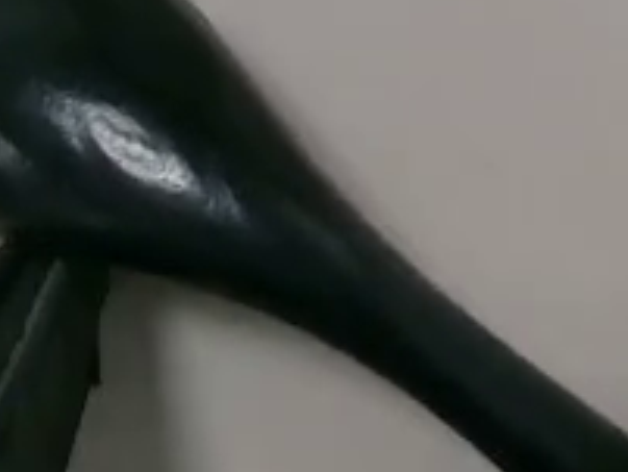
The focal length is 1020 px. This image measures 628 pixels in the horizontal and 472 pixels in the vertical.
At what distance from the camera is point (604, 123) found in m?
0.112

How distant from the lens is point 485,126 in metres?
0.112

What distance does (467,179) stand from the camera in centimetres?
11.0

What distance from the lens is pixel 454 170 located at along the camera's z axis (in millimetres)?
111

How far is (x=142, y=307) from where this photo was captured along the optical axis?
121 millimetres

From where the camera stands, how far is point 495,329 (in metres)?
0.108

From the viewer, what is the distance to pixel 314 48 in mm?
115
